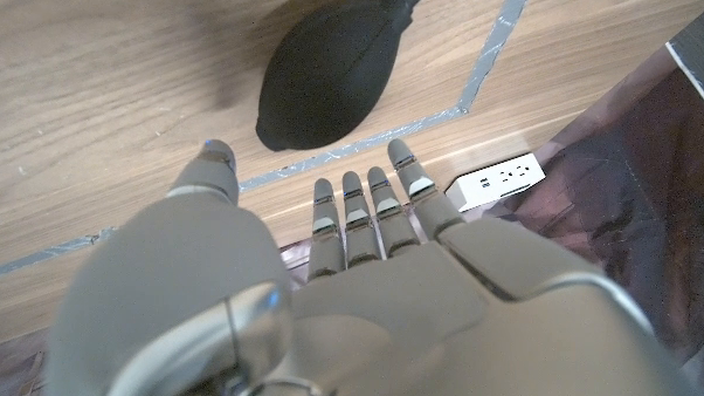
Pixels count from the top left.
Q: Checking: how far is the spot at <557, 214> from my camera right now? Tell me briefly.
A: The camera depth at the spot at <557, 214> is 20.2 inches.
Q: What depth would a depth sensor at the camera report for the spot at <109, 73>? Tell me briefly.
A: The depth of the spot at <109, 73> is 4.8 inches.
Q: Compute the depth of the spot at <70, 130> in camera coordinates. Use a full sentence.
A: The camera is separated from the spot at <70, 130> by 5.6 inches.
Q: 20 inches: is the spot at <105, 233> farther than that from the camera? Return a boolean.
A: False
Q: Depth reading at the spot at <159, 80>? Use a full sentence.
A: The z-distance from the camera to the spot at <159, 80> is 5.2 inches.
